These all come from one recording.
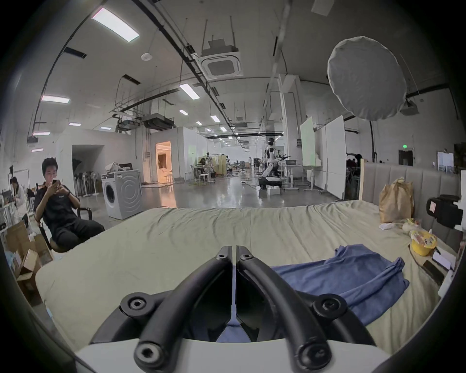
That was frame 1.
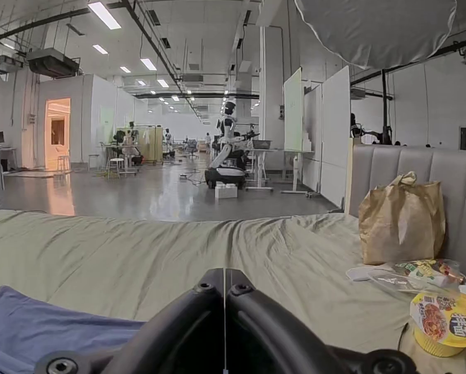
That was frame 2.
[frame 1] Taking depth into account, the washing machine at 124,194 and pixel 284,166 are 4.08 m apart.
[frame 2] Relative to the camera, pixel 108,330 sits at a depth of 0.35 m.
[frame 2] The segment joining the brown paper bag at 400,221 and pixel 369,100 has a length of 9.26 m.
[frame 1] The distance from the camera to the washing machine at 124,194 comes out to 1.88 m.
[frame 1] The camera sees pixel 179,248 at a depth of 0.52 m.
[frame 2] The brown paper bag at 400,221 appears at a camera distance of 0.56 m.
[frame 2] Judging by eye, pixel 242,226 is 0.97 m from the camera.
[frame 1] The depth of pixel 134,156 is 6.03 m.
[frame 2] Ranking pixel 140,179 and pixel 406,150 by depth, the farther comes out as pixel 140,179.
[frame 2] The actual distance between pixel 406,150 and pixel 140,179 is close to 5.09 m.
